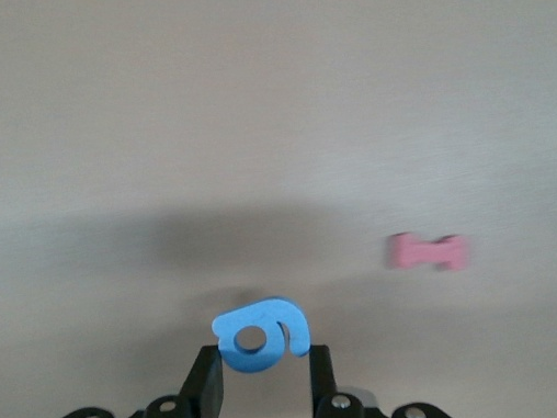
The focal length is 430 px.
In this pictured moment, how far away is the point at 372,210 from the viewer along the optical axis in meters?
0.205

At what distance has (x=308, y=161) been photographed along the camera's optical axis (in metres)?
0.208

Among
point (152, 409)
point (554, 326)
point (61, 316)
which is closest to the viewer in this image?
point (152, 409)

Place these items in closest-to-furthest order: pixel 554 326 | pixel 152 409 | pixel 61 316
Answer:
1. pixel 152 409
2. pixel 554 326
3. pixel 61 316

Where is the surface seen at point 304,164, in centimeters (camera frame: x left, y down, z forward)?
(-1.3, -2.2, 20.8)

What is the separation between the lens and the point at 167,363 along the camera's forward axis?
21.2 cm

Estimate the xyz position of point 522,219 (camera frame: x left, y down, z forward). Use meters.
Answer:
(-0.117, 0.005, 0.198)

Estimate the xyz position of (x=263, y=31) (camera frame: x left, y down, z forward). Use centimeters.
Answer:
(0.7, -8.8, 21.1)

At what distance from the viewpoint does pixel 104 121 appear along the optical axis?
217 millimetres

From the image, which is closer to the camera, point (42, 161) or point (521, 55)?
point (521, 55)

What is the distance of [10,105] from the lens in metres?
0.222

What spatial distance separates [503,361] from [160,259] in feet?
0.570

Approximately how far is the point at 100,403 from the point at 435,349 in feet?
0.554

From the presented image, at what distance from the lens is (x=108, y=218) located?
21.6cm

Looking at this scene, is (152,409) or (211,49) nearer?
(152,409)

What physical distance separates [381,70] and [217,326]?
141 mm

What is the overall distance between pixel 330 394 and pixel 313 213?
10.1 cm

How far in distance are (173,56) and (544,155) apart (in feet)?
0.616

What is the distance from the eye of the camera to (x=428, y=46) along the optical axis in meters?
0.203

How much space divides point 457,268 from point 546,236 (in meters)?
0.045

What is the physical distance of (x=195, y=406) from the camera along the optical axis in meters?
0.123

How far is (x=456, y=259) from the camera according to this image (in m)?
0.200
